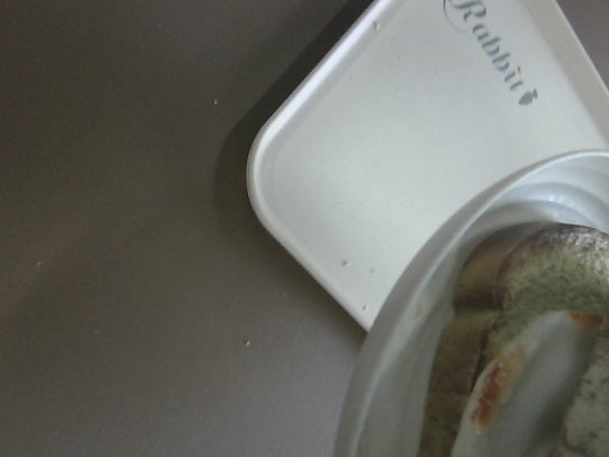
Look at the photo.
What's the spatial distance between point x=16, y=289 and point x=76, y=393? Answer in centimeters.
4.4 centimetres
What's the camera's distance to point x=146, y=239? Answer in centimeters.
20.6 centimetres
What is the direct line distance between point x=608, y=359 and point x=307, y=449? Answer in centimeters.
13.9 centimetres
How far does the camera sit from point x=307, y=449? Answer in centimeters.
24.2 centimetres
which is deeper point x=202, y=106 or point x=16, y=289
Point x=202, y=106
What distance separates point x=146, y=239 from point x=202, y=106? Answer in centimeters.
6.0 centimetres
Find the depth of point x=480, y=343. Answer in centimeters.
16.9 centimetres
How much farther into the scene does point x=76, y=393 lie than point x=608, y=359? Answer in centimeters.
3.8 centimetres
